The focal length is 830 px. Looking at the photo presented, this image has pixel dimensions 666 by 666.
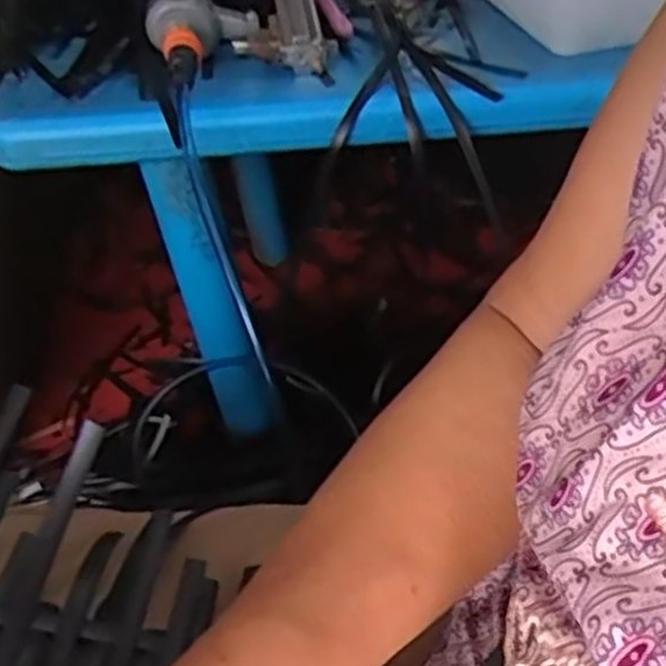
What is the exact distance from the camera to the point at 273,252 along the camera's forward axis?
1.454m

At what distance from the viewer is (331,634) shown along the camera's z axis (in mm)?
252

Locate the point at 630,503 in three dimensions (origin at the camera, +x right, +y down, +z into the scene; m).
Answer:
(0.072, 0.042, 0.192)

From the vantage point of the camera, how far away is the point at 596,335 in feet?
0.730

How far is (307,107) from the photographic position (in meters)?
0.669

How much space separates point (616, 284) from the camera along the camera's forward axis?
21.7 cm

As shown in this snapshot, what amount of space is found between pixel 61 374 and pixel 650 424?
1147mm

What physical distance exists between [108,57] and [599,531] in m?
0.639

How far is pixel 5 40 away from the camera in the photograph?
29.14 inches

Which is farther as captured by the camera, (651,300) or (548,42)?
(548,42)

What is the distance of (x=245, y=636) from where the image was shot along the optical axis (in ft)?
0.817

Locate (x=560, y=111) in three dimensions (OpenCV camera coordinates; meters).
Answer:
(0.181, -0.175, 0.653)

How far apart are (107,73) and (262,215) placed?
0.660 m

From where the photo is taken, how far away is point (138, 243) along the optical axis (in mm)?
1550

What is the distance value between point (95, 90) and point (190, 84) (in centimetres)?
8.6

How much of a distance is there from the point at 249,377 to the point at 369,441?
2.043ft

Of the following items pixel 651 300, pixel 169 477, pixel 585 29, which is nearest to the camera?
pixel 651 300

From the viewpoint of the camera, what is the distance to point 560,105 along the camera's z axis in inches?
25.71

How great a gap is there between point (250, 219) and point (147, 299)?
7.91 inches

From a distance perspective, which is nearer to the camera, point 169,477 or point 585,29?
point 585,29

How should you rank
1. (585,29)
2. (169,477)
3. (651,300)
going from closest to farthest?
(651,300) → (585,29) → (169,477)

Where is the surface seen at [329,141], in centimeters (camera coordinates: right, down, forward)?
(0.0, -14.7, 66.8)

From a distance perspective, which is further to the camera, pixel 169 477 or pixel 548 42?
pixel 169 477
